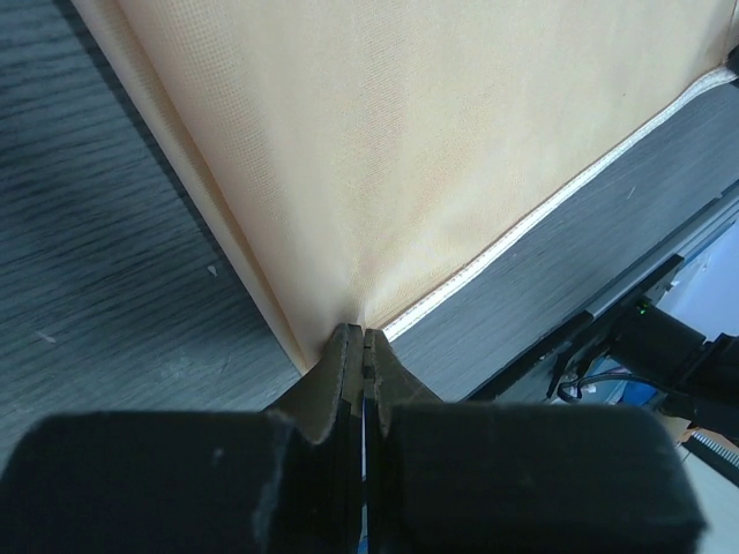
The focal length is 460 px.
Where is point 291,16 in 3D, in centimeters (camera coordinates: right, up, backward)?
(-1.5, 4.9, -8.4)

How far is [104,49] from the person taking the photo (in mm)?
69

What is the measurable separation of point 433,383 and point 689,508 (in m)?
0.206

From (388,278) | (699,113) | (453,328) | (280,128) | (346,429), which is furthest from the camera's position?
(699,113)

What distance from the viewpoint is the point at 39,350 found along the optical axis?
0.089 metres

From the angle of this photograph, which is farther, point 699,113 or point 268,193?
point 699,113

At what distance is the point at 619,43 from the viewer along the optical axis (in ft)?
0.545

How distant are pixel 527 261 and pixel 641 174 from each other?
10.2cm

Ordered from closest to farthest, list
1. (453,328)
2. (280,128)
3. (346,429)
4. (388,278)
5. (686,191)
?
1. (346,429)
2. (280,128)
3. (388,278)
4. (453,328)
5. (686,191)

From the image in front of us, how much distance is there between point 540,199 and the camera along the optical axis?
0.194 metres

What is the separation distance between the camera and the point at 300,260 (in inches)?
4.73

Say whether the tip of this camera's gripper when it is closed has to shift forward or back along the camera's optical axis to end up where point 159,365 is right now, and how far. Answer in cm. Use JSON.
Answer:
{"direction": "back", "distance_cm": 3.9}

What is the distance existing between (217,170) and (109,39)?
0.029 metres

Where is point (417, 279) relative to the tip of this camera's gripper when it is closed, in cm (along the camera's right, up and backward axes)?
(2.0, 1.8, -1.4)

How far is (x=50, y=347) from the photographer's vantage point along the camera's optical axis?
0.090 meters

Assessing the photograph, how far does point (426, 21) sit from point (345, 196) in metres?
0.046

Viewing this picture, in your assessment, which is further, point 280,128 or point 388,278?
point 388,278

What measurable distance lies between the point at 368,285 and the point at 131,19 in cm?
9.6

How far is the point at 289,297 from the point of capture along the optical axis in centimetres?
12.6

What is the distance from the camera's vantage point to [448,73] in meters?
0.120

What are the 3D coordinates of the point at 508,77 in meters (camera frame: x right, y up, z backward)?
(0.042, 0.061, -0.137)

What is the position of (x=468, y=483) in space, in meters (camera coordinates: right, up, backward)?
(0.007, -0.014, -0.031)

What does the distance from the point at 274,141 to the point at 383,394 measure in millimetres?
57

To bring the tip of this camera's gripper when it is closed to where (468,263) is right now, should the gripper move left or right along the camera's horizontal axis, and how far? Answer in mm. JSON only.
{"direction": "right", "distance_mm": 42}

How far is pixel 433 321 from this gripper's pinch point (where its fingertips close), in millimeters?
53

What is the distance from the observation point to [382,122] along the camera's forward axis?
0.114 metres

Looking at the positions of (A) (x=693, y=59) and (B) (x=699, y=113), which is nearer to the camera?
(A) (x=693, y=59)
